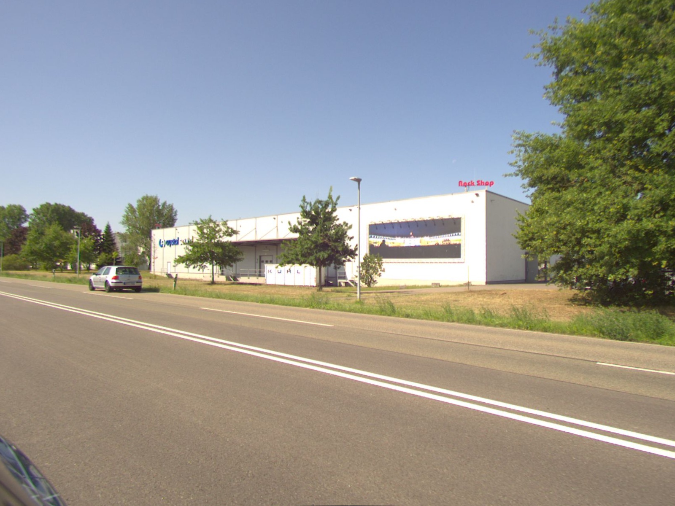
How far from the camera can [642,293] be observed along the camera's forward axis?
17.4 m

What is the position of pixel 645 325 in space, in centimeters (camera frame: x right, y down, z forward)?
(663, 152, 885)

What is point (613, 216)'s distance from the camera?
12247 mm

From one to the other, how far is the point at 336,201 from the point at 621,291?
57.3ft

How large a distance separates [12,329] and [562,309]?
18.0 m

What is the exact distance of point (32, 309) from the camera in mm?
13726

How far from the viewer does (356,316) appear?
42.5 ft

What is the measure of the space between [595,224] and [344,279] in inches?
1523

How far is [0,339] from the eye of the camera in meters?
8.35

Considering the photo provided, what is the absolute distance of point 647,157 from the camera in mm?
12940

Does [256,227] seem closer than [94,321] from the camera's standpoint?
No

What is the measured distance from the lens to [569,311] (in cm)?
1624

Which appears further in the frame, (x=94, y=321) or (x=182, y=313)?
(x=182, y=313)

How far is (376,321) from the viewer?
1189 centimetres

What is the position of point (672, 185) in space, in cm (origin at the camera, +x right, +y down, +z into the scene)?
(980, -192, 1201)

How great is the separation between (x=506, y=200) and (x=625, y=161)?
97.8ft

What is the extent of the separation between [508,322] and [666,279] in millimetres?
11116

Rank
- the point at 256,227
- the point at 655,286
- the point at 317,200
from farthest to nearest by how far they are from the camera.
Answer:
the point at 256,227 → the point at 317,200 → the point at 655,286

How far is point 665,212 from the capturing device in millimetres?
12271

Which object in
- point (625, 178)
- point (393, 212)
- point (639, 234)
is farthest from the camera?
point (393, 212)

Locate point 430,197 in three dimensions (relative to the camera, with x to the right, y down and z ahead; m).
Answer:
(9.45, -5.38, 42.14)

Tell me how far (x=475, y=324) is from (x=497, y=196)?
107 feet
